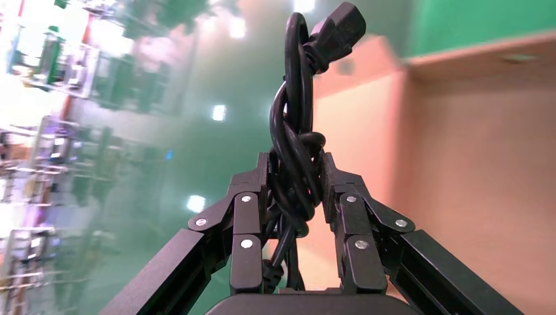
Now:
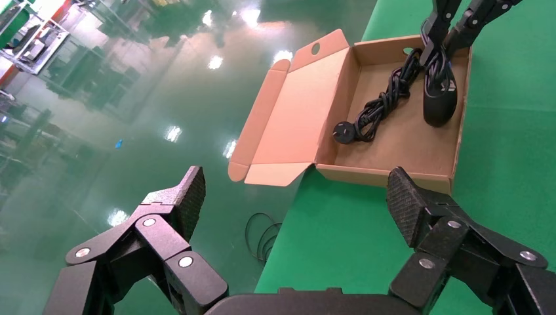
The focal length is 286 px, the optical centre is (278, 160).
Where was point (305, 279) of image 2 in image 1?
out of view
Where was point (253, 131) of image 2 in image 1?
hidden
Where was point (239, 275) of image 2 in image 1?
hidden
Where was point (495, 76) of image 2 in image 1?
out of view
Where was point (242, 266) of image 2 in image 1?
hidden
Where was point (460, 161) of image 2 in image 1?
out of view
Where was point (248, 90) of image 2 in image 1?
hidden
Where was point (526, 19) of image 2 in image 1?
out of view
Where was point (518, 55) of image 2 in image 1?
out of view
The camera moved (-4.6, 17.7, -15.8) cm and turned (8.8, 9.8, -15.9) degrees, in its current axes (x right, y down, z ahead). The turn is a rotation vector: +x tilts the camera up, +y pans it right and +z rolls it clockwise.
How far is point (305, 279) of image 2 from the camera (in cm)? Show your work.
Match in image 1: out of view, so can't triangulate
Depth by eye ≈ 41.6 cm
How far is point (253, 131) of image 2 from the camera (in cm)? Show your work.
Match in image 1: hidden, so can't triangulate
Depth by eye ≈ 59.8 cm
